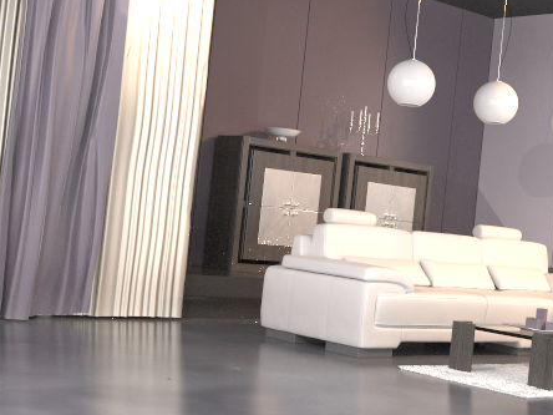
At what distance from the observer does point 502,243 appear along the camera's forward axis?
816 cm

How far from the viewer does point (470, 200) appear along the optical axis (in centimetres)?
1112

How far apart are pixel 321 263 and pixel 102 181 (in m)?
1.46

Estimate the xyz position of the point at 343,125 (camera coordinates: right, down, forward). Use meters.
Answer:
(0.60, -0.74, 9.95)

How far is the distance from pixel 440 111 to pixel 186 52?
400cm

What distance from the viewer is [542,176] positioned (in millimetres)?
10571

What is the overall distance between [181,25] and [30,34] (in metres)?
1.16

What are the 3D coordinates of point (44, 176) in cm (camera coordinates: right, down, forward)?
(-137, -18, 658)

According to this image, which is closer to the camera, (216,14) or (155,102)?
(155,102)

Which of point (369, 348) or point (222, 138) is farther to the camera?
point (222, 138)

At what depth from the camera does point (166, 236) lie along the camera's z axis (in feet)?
24.4

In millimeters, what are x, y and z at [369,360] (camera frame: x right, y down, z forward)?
(530, 873, 6277)

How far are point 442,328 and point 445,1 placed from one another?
4.77 meters

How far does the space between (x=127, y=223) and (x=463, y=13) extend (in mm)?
5081

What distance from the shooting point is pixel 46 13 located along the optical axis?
6.57 meters

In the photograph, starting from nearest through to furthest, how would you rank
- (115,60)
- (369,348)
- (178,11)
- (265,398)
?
(265,398) → (369,348) → (115,60) → (178,11)

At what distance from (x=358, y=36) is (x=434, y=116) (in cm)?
126

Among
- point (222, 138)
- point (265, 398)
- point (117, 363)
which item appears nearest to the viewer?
point (265, 398)

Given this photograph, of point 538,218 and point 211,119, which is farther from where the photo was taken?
point 538,218

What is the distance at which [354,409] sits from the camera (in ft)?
15.0

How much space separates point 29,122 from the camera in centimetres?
656

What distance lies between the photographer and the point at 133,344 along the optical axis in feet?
19.6

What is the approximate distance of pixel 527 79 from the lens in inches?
425
